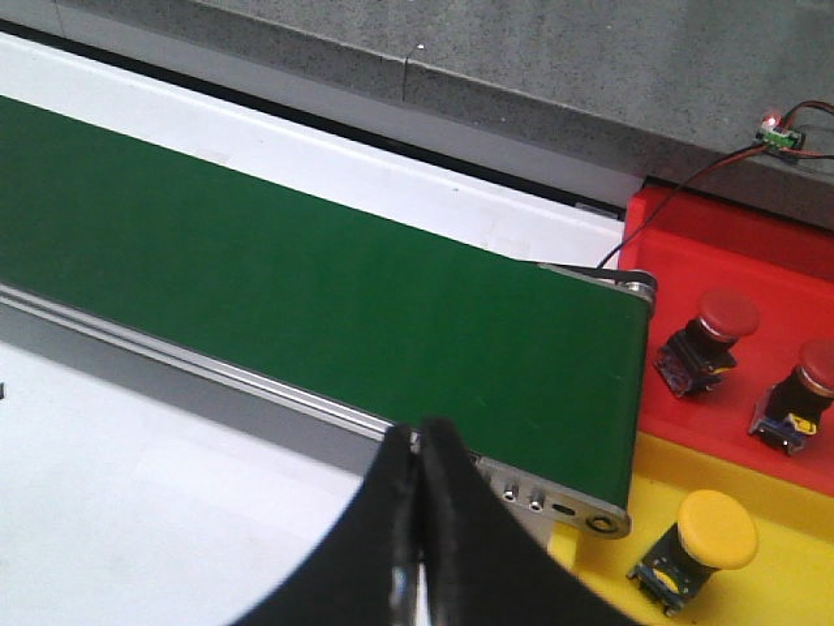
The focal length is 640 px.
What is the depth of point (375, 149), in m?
0.606
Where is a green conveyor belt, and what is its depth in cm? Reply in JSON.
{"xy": [395, 320], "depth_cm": 38.4}
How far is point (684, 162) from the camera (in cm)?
51.2
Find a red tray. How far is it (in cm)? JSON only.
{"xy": [705, 244], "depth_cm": 56.3}
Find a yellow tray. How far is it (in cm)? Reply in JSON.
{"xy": [786, 587], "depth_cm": 37.1}
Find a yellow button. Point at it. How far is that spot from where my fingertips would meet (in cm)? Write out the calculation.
Where the fingertips would meet: pixel (429, 474), depth ≈ 11.7 cm
Yellow button: pixel (717, 528), depth ≈ 30.9 cm
Ahead = object depth − fingertip depth = 30.9 − 11.7 = 19.2 cm
Right of the fingertips ≈ 14.2 cm
Down from the fingertips ≈ 7.8 cm
Distance = √(ahead² + right² + down²) = √(19.2² + 14.2² + 7.8²) = 25.1 cm
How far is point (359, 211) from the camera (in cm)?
44.2
